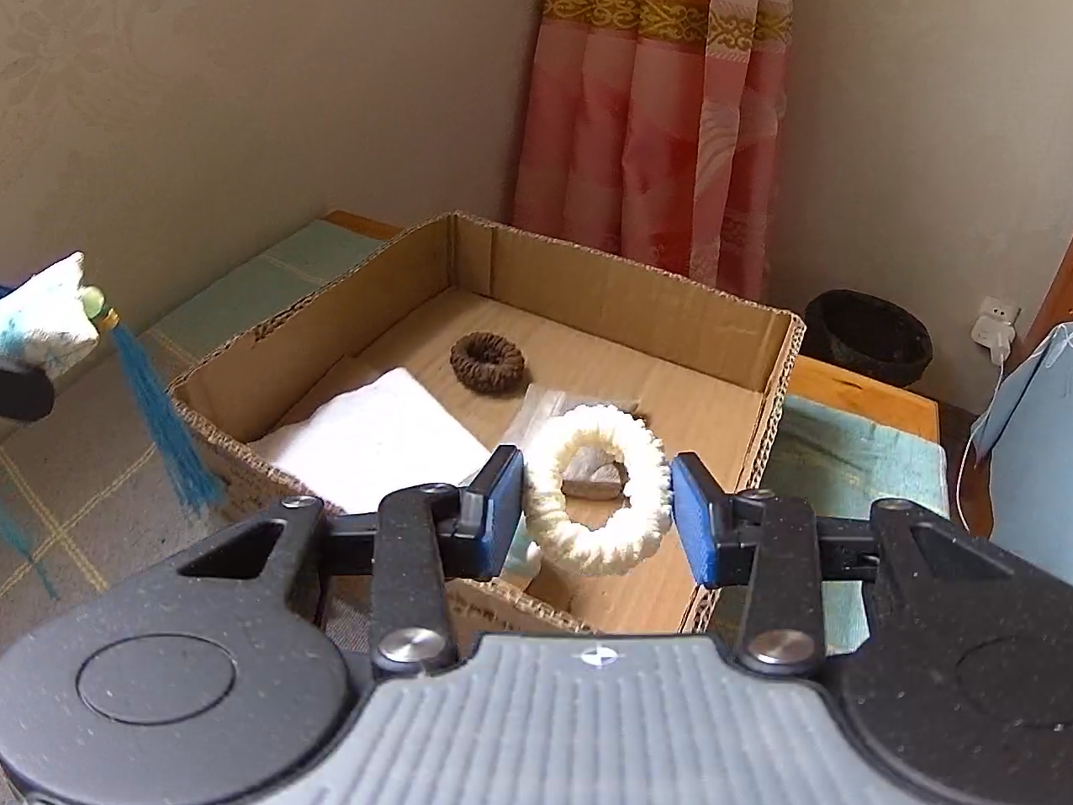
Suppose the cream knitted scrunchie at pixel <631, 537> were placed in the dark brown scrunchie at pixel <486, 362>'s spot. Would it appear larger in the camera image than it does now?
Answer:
no
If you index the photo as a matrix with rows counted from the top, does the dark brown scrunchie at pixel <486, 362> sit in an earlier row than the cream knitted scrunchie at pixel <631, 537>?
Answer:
yes
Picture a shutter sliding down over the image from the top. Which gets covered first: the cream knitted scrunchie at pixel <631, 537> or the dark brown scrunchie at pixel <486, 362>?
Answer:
the dark brown scrunchie
